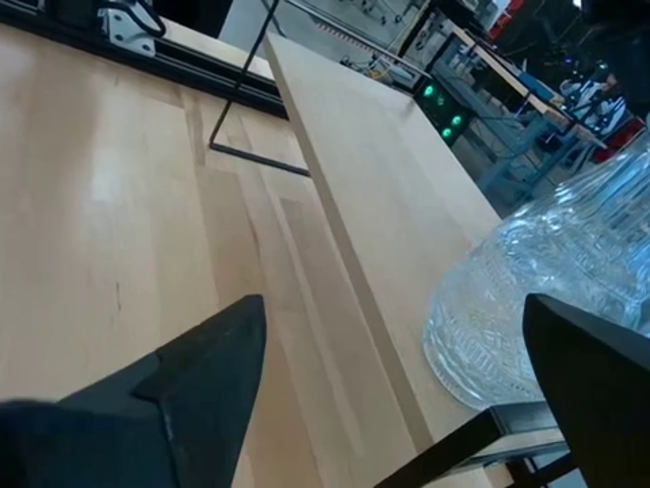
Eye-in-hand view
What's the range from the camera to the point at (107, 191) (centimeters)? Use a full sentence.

Measured from the camera, the point at (107, 191) is 38.4 centimetres away.

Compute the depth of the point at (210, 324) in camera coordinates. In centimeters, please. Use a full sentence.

The distance from the camera to the point at (210, 324) is 8.8 centimetres.

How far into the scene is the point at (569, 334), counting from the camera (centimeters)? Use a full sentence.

From the viewpoint of this photo, the point at (569, 334) is 8.4 centimetres away.

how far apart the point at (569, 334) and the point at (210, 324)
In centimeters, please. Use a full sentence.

Taking depth into account, the point at (569, 334) and the point at (210, 324) are 7.1 centimetres apart.

